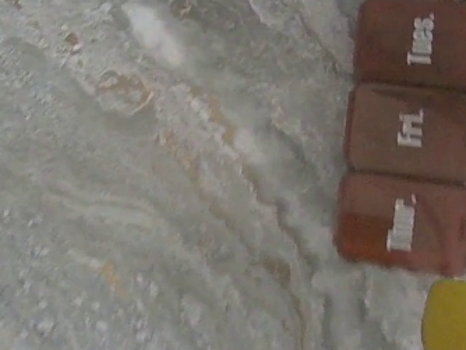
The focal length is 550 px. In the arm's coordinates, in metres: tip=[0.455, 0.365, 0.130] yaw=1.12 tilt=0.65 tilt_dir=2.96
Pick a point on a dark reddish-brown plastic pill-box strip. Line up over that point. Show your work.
Dark reddish-brown plastic pill-box strip: at (416, 226)
Going straight down, the gripper lands at: (251, 256)
Error right in the picture ≈ 0.053 m
Error up in the picture ≈ 0.010 m
Picture right, in the arm's axes = (cos(yaw), sin(yaw)) = (cos(1.12), sin(1.12)) = (0.436, 0.900)
Picture up, in the arm's axes = (-sin(yaw), cos(yaw)) = (-0.900, 0.436)
Move = error right × picture right + error up × picture up = 0.053 × (0.436, 0.900) + 0.010 × (-0.900, 0.436) = (0.014, 0.052) m
New position = tip + move = (0.455, 0.365) + (0.014, 0.052) = (0.469, 0.417) m
Length of the move = √(0.014² + 0.052²) = 0.054 m
Lined up to begin with (within 0.02 m)? 0.054 ≥ 0.02, so no
